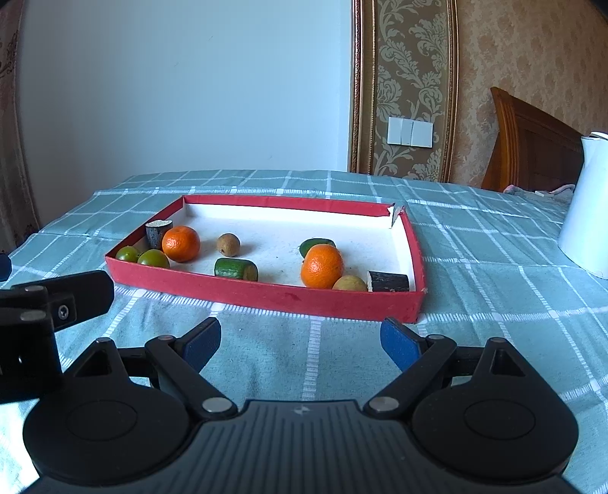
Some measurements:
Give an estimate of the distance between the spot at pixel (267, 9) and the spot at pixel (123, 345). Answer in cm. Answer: Straight line: 94.1 cm.
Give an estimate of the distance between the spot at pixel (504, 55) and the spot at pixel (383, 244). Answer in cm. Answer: Straight line: 122.5 cm.
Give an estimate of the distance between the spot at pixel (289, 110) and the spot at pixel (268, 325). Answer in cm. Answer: Straight line: 78.5 cm.
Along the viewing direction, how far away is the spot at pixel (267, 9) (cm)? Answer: That's 63.5 cm.
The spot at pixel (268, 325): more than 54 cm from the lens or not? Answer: No
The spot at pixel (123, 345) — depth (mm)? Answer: Depth: 196 mm.
